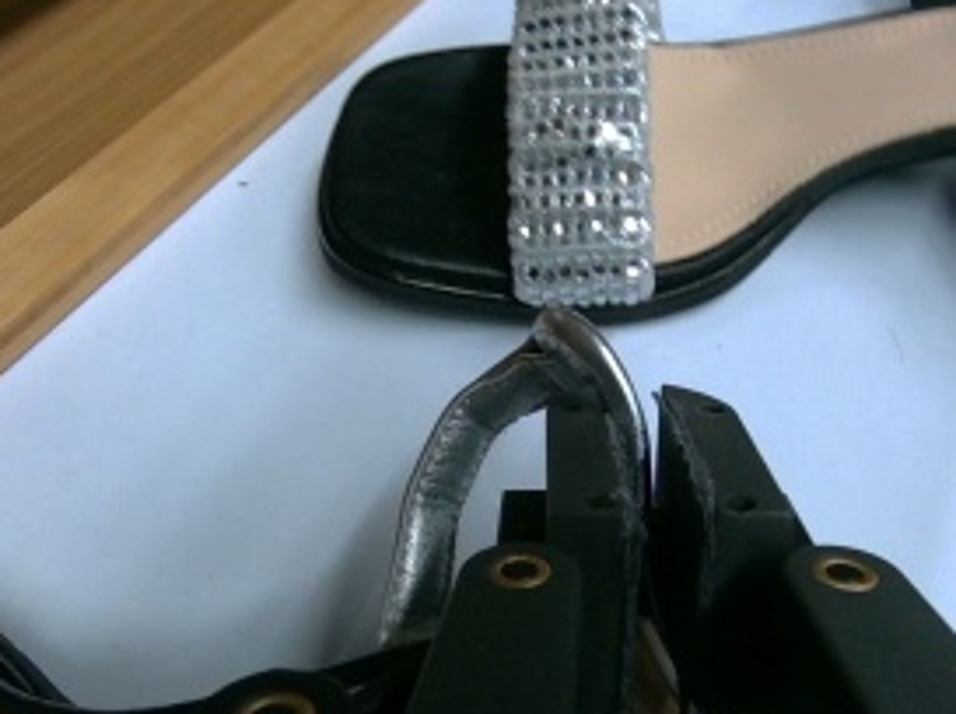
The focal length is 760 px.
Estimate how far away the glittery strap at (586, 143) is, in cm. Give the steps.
Real span ≈ 2.8 cm
Edges: (513, 143), (646, 143)
Apparent span = 646 − 513 = 133 px
Depth = focal length × real span / apparent span = 760 × 2.8 / 133 = 16.0 cm
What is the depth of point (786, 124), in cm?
19.4
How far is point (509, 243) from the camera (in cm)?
16.3
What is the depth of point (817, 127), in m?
0.191
